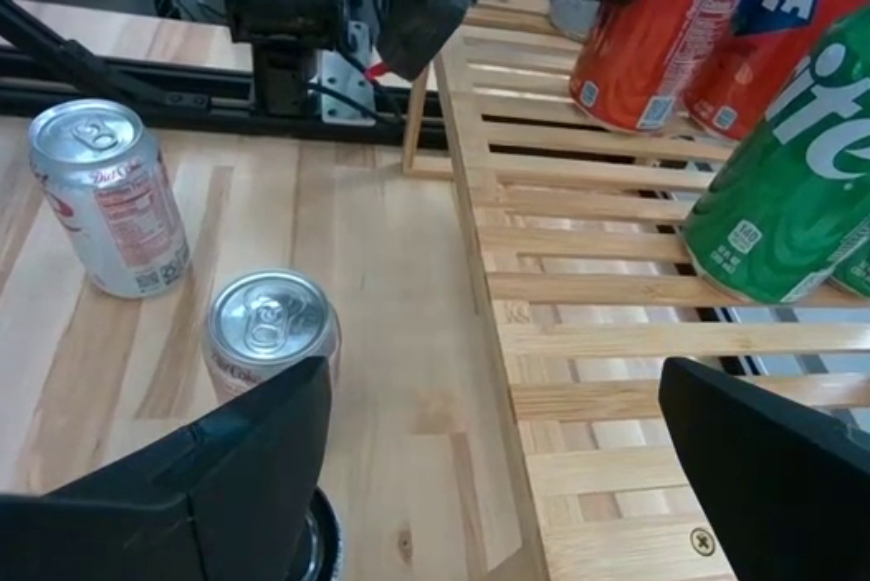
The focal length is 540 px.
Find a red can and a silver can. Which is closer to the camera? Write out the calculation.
Red can: at (778, 27), depth ≈ 27.9 cm
Silver can: at (273, 320), depth ≈ 24.9 cm
Depths: 24.9 < 27.9
Closer to the camera: silver can
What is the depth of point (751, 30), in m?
0.289
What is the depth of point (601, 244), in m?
0.257
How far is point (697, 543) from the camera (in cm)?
17.7
